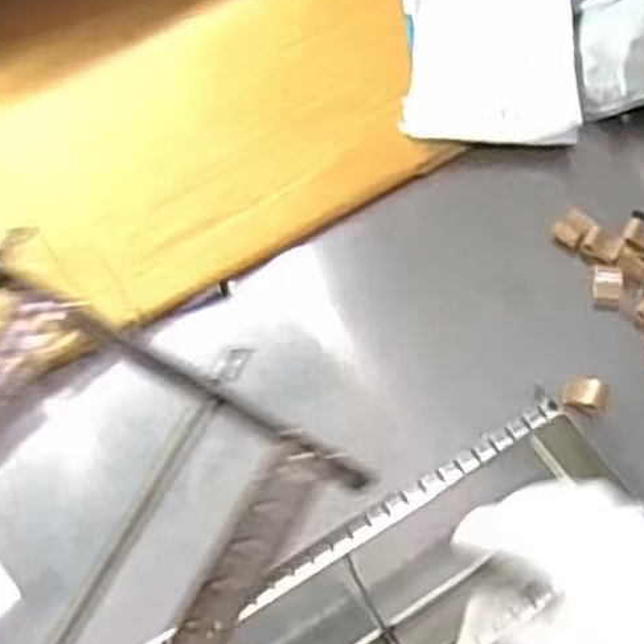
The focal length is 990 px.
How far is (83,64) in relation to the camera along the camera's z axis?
32.48 inches

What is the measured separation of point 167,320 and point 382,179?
19.2 cm

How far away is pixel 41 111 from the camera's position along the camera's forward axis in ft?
2.59

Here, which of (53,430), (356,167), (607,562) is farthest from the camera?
(356,167)

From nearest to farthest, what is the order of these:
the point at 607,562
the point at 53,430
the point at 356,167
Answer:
the point at 607,562 < the point at 53,430 < the point at 356,167

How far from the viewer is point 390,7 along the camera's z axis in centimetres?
81.3

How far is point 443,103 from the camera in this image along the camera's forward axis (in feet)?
2.50

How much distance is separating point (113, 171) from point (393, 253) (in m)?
0.21

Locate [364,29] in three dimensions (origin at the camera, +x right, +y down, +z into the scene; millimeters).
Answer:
(36, -235, 805)

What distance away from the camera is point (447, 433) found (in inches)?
25.76

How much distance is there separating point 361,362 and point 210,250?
0.455 ft

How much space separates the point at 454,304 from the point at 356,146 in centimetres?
15.2

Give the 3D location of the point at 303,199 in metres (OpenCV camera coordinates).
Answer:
(-0.012, -0.091, 0.742)

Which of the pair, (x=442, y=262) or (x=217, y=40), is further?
(x=217, y=40)

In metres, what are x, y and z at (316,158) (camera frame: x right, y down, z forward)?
(-0.002, -0.123, 0.753)

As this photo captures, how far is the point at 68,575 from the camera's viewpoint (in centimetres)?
62.6

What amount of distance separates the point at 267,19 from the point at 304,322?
28.4 cm

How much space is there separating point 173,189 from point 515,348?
274 mm

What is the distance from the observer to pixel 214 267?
0.72 meters

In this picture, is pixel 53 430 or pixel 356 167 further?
pixel 356 167

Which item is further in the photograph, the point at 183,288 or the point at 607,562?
the point at 183,288

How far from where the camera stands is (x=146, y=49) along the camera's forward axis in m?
0.83

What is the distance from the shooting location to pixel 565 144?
747mm
